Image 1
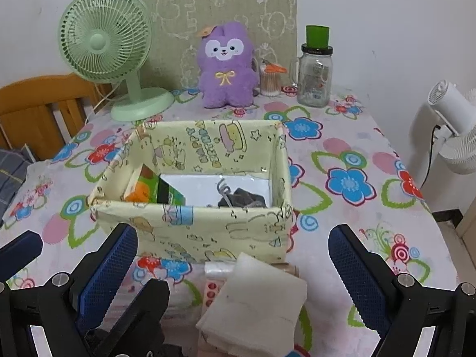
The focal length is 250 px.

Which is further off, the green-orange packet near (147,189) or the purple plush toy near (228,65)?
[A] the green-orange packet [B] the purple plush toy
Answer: B
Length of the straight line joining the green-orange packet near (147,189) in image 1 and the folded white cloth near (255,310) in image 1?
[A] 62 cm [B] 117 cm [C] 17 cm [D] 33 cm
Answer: C
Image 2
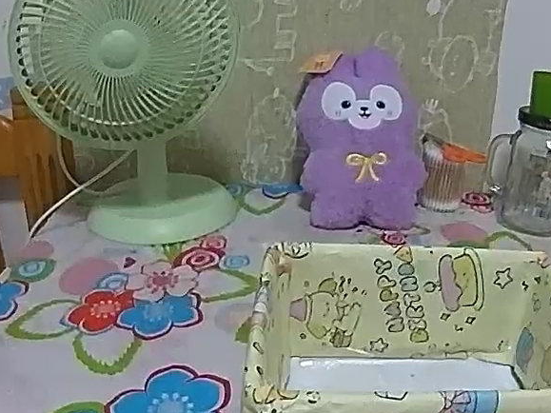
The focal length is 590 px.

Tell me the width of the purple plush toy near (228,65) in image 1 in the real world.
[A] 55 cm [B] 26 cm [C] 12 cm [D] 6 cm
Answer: C
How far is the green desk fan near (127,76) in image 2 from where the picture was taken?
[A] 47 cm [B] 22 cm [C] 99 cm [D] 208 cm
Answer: A
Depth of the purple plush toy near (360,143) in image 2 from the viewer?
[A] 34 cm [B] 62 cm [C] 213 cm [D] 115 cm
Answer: B
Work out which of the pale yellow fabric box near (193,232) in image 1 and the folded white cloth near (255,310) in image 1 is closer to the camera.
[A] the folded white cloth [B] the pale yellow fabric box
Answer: A
